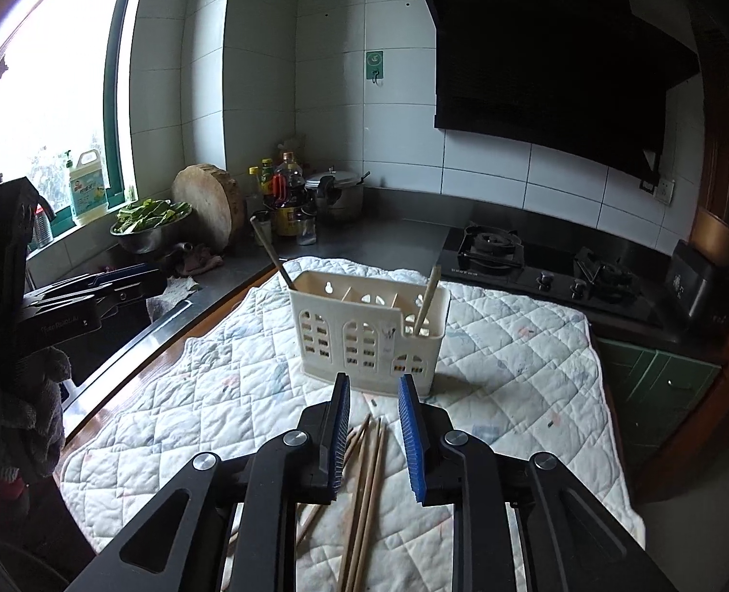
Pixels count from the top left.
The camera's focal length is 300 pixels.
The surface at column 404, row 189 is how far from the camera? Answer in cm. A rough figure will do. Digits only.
113

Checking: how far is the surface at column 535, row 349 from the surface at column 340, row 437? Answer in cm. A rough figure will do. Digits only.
49

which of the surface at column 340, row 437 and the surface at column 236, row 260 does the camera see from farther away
surface at column 236, row 260

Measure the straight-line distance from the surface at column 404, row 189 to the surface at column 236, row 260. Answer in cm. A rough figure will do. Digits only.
70

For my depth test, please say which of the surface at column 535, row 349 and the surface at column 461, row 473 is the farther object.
surface at column 535, row 349

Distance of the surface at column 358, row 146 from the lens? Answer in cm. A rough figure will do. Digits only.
111

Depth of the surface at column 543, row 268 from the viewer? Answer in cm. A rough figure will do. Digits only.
82

